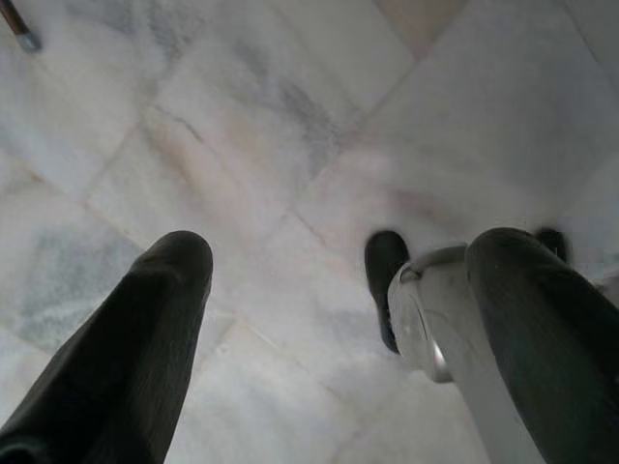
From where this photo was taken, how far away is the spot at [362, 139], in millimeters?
577 millimeters
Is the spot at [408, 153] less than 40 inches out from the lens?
yes
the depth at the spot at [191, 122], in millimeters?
585 millimeters
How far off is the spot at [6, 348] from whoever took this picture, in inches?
24.5 inches
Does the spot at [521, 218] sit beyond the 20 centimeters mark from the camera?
yes
